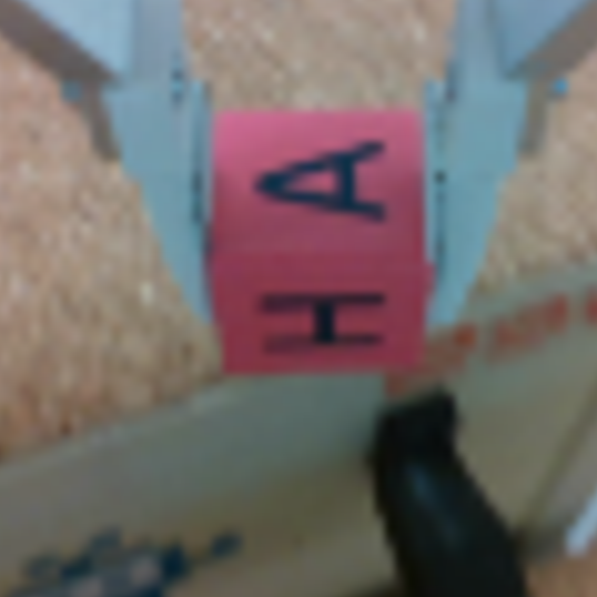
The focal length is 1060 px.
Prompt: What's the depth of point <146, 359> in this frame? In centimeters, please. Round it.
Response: 23

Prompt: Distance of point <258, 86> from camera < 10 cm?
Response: no

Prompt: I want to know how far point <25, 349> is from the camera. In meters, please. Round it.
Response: 0.23

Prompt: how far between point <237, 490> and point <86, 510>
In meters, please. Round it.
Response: 0.04

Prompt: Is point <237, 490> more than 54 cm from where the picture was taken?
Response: no

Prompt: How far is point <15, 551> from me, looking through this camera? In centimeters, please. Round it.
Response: 26

